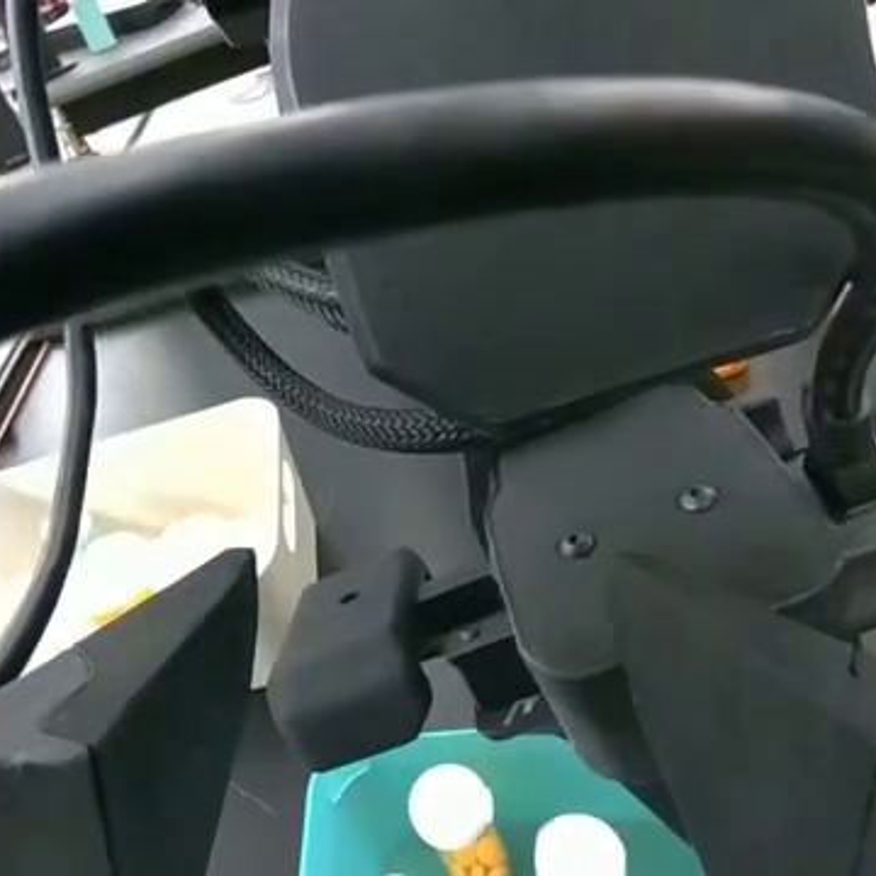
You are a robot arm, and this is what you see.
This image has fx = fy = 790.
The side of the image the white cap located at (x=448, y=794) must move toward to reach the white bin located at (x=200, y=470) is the left.
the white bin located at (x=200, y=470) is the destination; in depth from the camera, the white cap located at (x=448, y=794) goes farther
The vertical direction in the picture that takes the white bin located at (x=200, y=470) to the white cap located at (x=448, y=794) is down.
